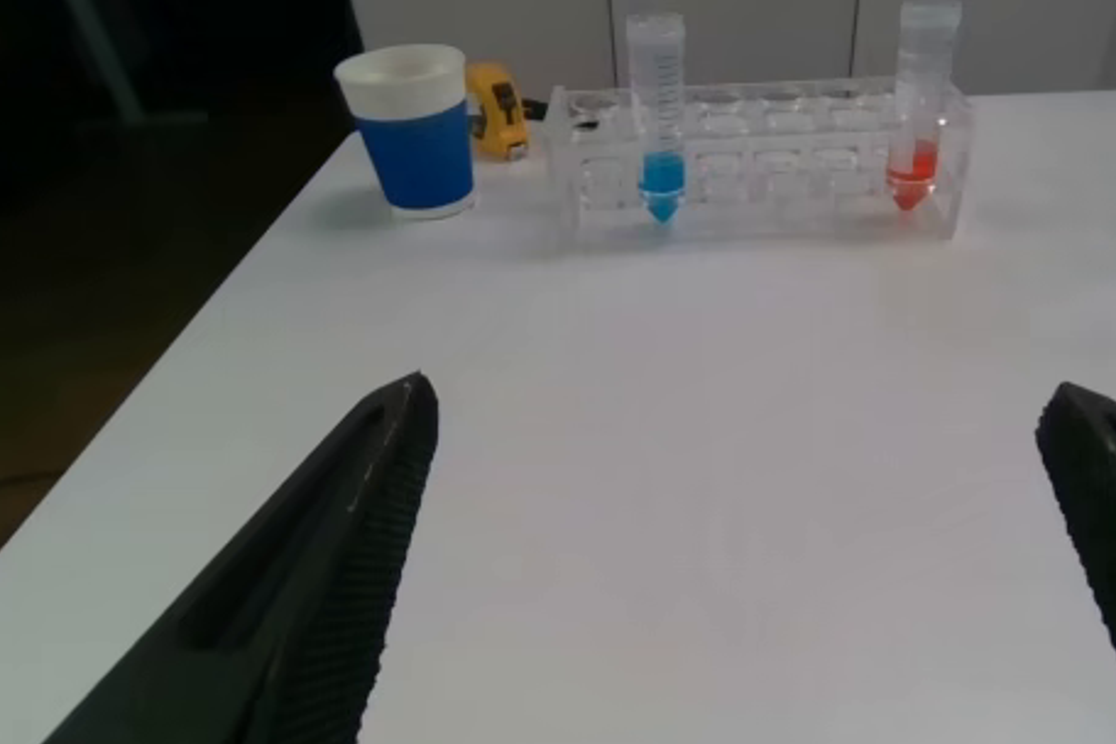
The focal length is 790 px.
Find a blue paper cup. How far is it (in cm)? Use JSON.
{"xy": [402, 81], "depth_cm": 45.5}
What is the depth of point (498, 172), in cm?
57.2
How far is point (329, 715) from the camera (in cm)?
8.0
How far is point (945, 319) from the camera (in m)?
0.40
